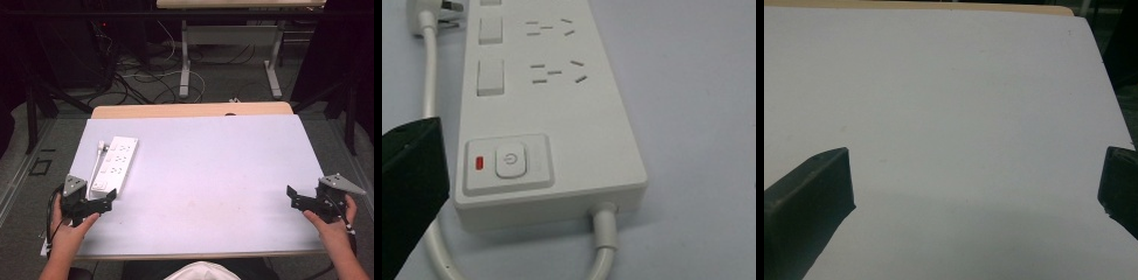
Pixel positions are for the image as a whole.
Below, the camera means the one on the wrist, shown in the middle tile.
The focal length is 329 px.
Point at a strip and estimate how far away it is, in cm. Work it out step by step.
Pixel: (548, 97)
Endpoints: (463, 97), (620, 97)
Apparent size = 620 − 463 = 157 px
Real size ≈ 8.3 cm
Distance = focal length × real size ÷ apparent size = 329 × 8.3 ÷ 157 = 17.4 cm
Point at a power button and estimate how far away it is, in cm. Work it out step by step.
Pixel: (509, 163)
Endpoints: (495, 160), (525, 160)
Apparent size = 525 − 495 = 30 px
Real size ≈ 1.3 cm
Distance = focal length × real size ÷ apparent size = 329 × 1.3 ÷ 30 = 14.3 cm
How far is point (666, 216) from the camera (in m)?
0.162
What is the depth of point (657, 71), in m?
0.230
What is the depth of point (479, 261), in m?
0.144
